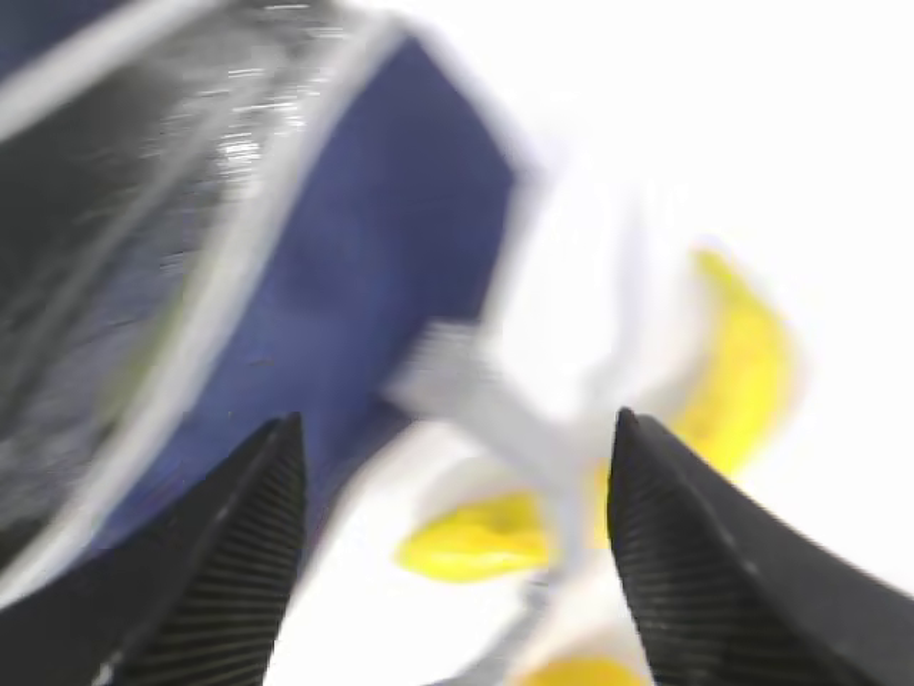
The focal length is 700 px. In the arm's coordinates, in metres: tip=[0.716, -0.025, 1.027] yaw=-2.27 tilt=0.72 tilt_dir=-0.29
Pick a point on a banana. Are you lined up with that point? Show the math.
Banana: pixel (487, 539)
Spot straight below the gripper: (604, 471)
Error right in the image ~ -0.057 m
Error up in the image ~ -0.031 m
Image right, in the arm's axes = (cos(yaw), sin(yaw)) = (cos(-2.27), sin(-2.27)) = (-0.644, -0.765)
Image up, in the arm's axes = (-sin(yaw), cos(yaw)) = (0.765, -0.644)
Move = error right * image right + error up * image up = -0.057 * (-0.644, -0.765) + (-0.031) * (0.765, -0.644) = (0.013, 0.064) m
Goal = tip + move = (0.716, -0.025) + (0.013, 0.064) = (0.729, 0.039) m
Distance to move = sqrt(0.013**2 + 0.064**2) = 0.065 m
Lined up (within 0.02 m)? 0.065 >= 0.02, so no
